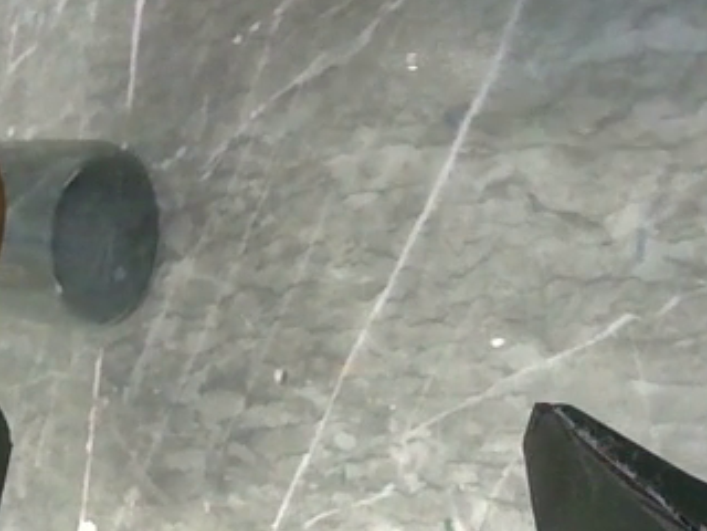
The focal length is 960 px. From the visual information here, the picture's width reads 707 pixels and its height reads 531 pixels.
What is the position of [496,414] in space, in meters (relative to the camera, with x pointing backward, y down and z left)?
(-0.321, 0.050, -0.047)

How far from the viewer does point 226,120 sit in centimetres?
41.2

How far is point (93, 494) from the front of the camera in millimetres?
449

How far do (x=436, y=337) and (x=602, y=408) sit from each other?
65 mm

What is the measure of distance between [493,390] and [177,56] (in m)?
0.218

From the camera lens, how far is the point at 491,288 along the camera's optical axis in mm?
327

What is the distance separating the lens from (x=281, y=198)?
388 millimetres

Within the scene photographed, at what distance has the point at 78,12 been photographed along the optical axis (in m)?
0.487

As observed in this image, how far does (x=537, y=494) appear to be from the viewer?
14.4 cm

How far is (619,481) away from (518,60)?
0.240 metres

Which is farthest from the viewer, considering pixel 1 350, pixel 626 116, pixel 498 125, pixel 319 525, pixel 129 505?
pixel 1 350

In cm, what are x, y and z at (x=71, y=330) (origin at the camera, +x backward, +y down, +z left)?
(-45.8, 3.2, 13.7)

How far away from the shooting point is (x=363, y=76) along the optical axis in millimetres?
368

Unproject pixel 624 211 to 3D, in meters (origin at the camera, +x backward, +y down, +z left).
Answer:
(-0.300, -0.016, -0.083)

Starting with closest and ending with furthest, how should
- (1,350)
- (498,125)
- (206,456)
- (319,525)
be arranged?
(498,125) < (319,525) < (206,456) < (1,350)

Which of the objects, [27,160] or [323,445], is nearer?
[323,445]

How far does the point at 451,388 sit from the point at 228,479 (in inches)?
4.56

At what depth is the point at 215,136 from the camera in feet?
1.366

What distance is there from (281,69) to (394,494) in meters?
0.175

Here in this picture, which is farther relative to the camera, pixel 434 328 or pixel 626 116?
pixel 434 328

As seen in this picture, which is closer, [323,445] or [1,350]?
[323,445]

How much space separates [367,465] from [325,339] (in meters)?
0.051

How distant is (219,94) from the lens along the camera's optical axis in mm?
416
